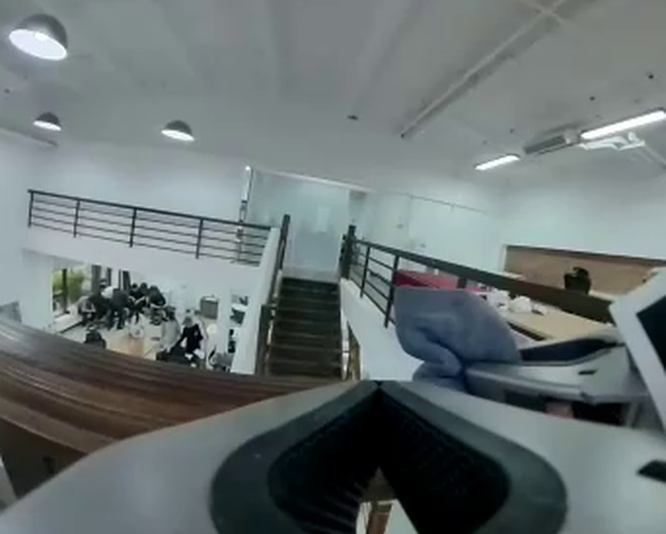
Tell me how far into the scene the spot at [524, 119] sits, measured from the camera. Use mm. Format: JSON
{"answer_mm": 3793}
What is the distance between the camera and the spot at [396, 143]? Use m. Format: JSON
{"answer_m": 5.998}
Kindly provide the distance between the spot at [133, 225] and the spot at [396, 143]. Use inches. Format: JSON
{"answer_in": 234.7}
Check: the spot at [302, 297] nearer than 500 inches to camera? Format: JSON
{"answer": true}
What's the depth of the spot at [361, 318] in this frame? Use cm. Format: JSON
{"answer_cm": 420.8}
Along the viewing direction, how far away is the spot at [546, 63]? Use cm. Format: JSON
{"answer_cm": 236.1}
